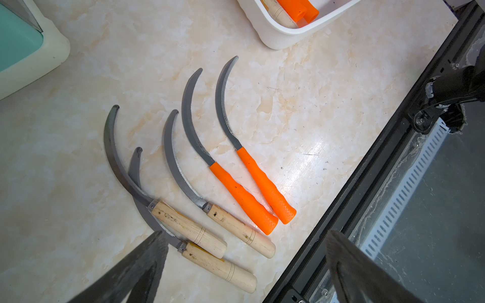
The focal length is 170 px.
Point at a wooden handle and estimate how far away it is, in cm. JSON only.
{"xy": [221, 267], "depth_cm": 25.9}
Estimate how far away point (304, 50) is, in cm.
34.9
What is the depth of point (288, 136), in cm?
32.4
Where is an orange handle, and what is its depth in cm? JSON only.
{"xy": [263, 219], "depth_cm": 28.1}
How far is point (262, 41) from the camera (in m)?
0.323
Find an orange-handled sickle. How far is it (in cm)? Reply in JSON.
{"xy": [285, 211], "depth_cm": 28.9}
